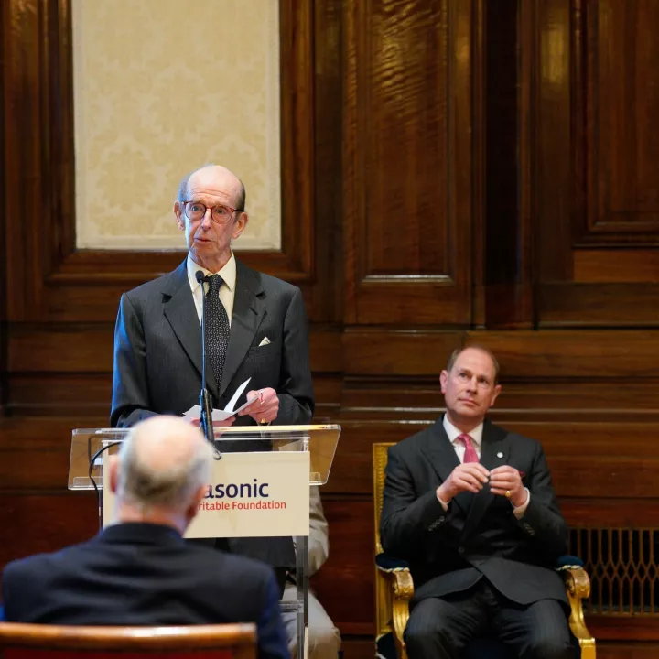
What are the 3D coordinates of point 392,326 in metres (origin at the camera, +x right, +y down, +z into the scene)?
(0.26, -0.01, 8.49)

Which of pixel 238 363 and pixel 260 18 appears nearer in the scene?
pixel 238 363

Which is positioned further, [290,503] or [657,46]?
[657,46]

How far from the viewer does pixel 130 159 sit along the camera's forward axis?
347 inches

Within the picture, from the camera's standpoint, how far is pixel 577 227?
8.75 metres

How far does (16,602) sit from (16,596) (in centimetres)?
1

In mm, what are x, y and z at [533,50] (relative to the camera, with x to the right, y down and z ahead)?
(857, -1172, 8618)

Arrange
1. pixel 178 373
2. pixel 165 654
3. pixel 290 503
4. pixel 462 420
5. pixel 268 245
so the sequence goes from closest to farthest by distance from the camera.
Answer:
pixel 165 654 → pixel 290 503 → pixel 178 373 → pixel 462 420 → pixel 268 245

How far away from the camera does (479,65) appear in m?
8.45

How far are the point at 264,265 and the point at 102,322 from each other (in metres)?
0.74

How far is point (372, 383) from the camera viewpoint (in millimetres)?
8469

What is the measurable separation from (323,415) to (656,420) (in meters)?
1.38

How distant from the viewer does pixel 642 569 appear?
8.42 m

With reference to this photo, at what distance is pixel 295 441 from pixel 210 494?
0.31 meters

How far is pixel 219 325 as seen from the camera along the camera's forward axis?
614 cm

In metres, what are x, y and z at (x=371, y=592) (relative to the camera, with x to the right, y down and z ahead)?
(0.17, 1.08, 8.40)

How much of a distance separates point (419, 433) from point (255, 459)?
246 centimetres

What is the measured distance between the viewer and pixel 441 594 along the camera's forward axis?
6.91m

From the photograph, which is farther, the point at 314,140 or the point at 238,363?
the point at 314,140

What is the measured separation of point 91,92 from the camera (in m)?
8.79

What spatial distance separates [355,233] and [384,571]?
6.35 ft

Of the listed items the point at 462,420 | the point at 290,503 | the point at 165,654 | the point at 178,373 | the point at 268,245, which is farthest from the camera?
the point at 268,245

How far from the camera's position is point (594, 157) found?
8.68 meters
